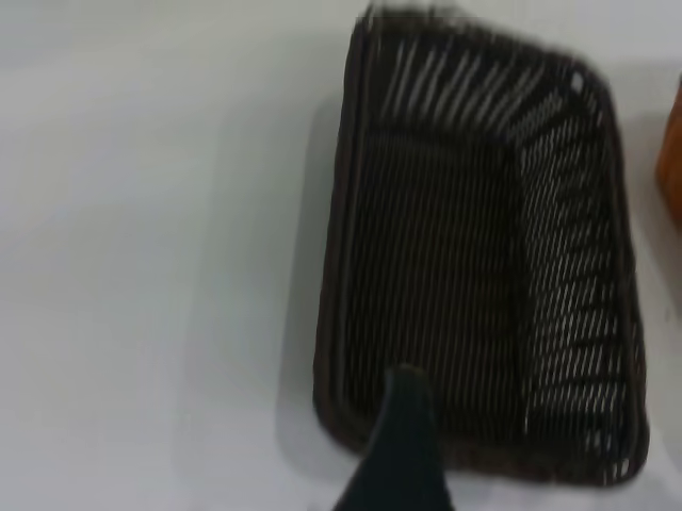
Input: What distance is point (464, 267) from the camera at?
Output: 49 centimetres
Input: Camera distance of point (530, 23)?
Output: 63 centimetres
Input: How far are point (31, 392) and the black basket seen at (478, 266) from each other?
Output: 32 centimetres
Input: I need the actual distance from point (295, 230) to point (464, 267), not the on-screen one.
Output: 13 centimetres
Input: Estimate the camera's range to the black basket seen at (478, 266).
Output: 49 centimetres
Input: the depth at point (31, 392)?
Output: 41 centimetres
